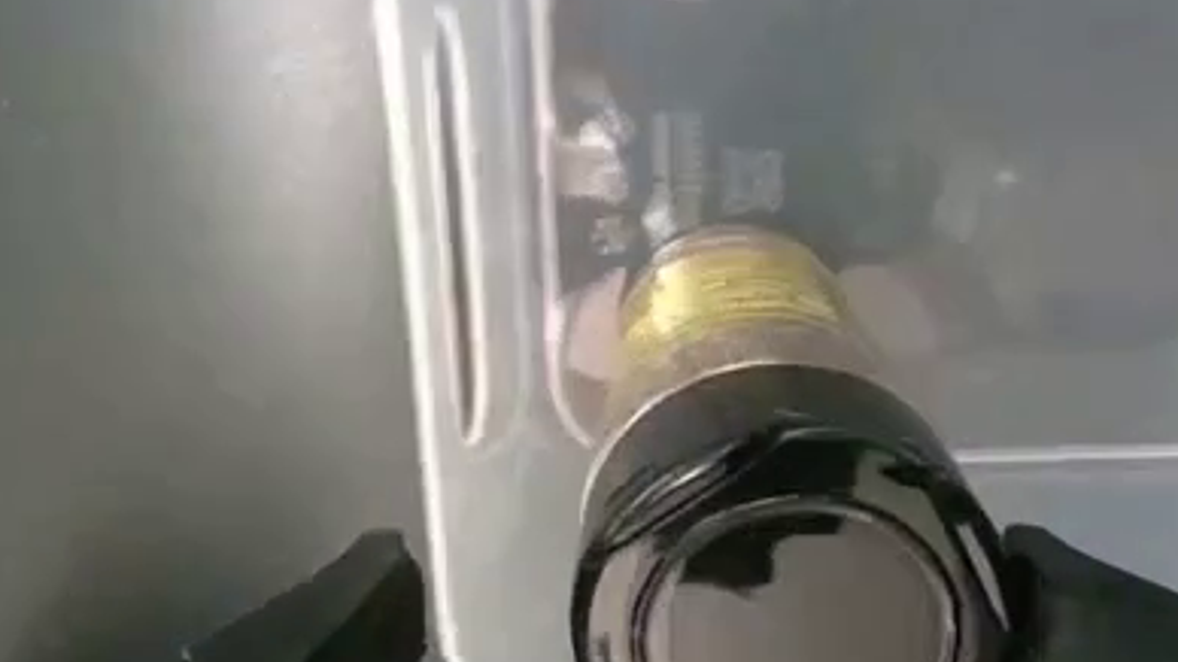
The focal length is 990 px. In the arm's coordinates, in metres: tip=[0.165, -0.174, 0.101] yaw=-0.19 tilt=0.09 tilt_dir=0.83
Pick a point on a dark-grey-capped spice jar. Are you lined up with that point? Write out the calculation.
Dark-grey-capped spice jar: at (781, 584)
Spot straight below the gripper: (704, 581)
Gap right in the picture ≈ 0.006 m
Gap up in the picture ≈ 0.006 m
Picture right, in the arm's axes = (cos(yaw), sin(yaw)) = (cos(-0.19), sin(-0.19)) = (0.982, -0.189)
Picture up, in the arm's axes = (-sin(yaw), cos(yaw)) = (0.189, 0.982)
Move = gap right * picture right + gap up * picture up = 0.006 * (0.982, -0.189) + 0.006 * (0.189, 0.982) = (0.007, 0.005) m
New position = tip + move = (0.165, -0.174) + (0.007, 0.005) = (0.172, -0.169) m
Distance to move = sqrt(0.007^2 + 0.005^2) = 0.009 m
Lined up (within 0.02 m)? 0.009 < 0.02, so yes
